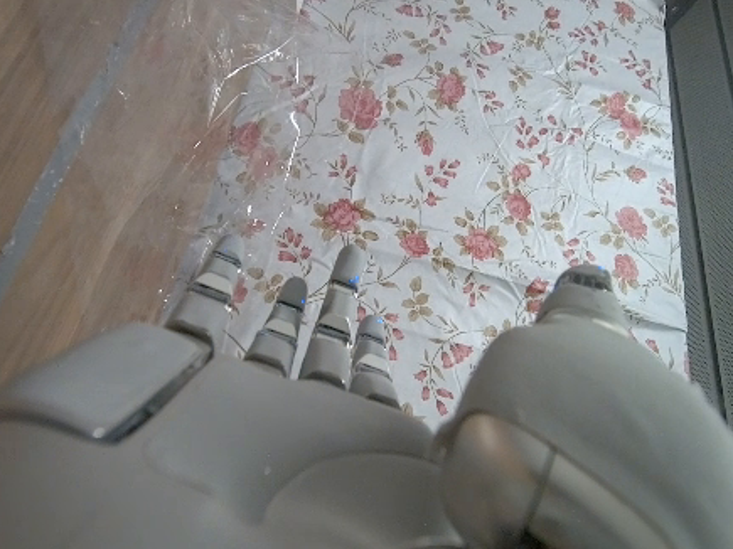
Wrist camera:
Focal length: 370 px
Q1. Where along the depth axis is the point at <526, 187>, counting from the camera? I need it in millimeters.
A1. 699 mm.

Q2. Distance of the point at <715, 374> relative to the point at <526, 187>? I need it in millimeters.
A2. 1070 mm.

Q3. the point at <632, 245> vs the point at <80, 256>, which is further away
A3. The point at <632, 245>.

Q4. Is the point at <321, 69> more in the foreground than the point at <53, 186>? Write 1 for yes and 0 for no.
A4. 0

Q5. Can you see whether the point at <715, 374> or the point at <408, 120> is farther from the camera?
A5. The point at <715, 374>.

